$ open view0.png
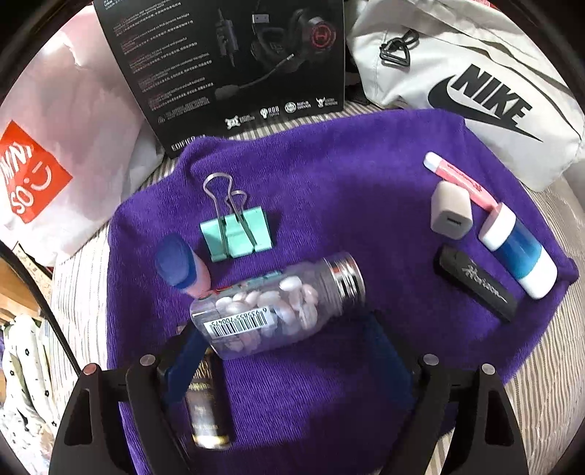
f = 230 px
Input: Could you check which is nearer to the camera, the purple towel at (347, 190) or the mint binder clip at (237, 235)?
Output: The mint binder clip.
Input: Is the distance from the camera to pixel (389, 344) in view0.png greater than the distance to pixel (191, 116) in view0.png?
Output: No.
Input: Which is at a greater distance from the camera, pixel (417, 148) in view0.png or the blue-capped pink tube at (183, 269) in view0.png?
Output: Pixel (417, 148) in view0.png.
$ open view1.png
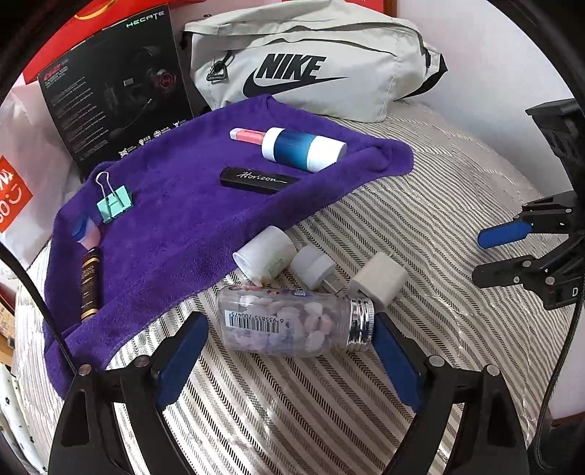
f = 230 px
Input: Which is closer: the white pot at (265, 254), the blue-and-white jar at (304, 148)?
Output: The white pot.
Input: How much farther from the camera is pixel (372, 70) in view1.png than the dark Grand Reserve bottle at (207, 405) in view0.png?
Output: 10.9 cm.
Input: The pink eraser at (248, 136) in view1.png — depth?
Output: 23.4 cm.
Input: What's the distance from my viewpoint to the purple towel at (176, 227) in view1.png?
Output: 17.5 cm.
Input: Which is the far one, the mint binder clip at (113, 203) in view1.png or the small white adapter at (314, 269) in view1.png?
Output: The mint binder clip.
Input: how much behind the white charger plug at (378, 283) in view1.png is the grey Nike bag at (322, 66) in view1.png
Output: 9.7 cm.
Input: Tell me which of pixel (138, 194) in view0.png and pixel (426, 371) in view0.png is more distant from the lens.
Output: Pixel (138, 194) in view0.png.
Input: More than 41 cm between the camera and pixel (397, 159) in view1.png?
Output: No.
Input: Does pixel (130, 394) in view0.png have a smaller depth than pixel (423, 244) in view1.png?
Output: Yes.
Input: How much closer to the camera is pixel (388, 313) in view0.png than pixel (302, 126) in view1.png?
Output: 11.1 cm.
